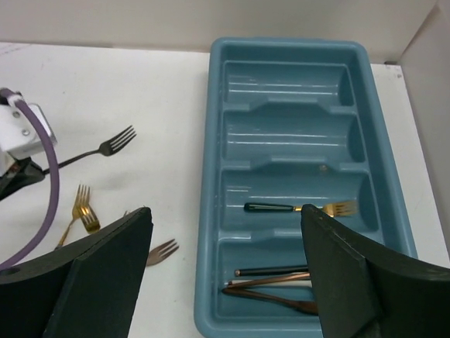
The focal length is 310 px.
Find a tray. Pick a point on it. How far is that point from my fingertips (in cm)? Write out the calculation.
Where the fingertips would meet: pixel (226, 212), depth ≈ 14.9 cm
Tray: pixel (296, 131), depth ≈ 57.4 cm
Forward = object depth - fingertip depth = 57.4 - 14.9 = 42.5 cm
Right of the fingertips ≈ 11.6 cm
Down from the fingertips ≈ -9.7 cm
Straight-line distance = √(forward² + right² + down²) = √(42.5² + 11.6² + (-9.7)²) = 45.1 cm
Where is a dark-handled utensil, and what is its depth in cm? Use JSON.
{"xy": [115, 143], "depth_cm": 44.6}
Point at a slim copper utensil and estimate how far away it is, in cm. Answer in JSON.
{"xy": [305, 306], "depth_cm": 43.1}
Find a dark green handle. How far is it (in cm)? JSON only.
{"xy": [249, 207], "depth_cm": 51.5}
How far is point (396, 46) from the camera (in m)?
0.669
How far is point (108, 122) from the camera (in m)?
0.598
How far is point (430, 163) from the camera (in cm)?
57.6
